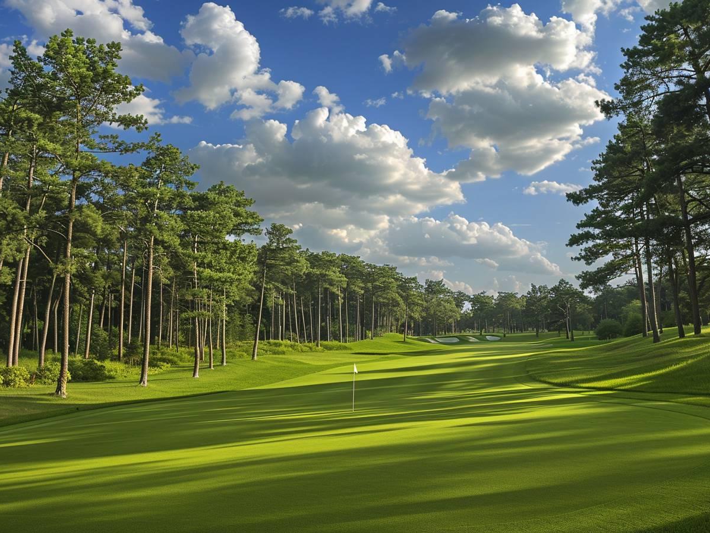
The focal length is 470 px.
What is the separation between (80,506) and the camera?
19.2 feet

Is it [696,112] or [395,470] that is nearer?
[395,470]

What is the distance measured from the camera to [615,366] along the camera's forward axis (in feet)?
81.4

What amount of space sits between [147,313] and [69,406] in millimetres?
10985

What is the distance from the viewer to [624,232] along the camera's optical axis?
23190 mm

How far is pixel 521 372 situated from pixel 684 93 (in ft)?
55.8

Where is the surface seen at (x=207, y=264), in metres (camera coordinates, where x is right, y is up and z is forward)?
(-12.31, 0.16, 39.41)

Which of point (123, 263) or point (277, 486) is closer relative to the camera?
point (277, 486)

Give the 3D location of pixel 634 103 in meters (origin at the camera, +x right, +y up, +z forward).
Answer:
(14.03, 8.18, 23.05)

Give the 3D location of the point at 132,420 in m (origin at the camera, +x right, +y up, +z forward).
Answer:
(-7.42, -5.14, 15.88)

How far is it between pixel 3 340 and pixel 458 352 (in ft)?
187

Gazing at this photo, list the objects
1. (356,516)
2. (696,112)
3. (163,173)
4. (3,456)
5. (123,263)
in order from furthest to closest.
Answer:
(123,263)
(163,173)
(696,112)
(3,456)
(356,516)

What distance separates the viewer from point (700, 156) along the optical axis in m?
20.5

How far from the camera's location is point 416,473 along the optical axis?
6.66 m

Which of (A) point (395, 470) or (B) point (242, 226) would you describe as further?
(B) point (242, 226)

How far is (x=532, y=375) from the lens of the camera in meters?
26.1

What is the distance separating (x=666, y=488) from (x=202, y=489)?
5811mm

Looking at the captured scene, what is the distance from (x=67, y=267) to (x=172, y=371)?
1670 cm

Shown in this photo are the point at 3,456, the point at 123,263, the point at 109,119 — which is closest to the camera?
the point at 3,456

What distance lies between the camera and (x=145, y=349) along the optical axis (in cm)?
2992

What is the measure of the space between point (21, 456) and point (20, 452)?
2.36 feet

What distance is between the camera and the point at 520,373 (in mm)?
28191

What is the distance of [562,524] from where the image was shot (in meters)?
4.51
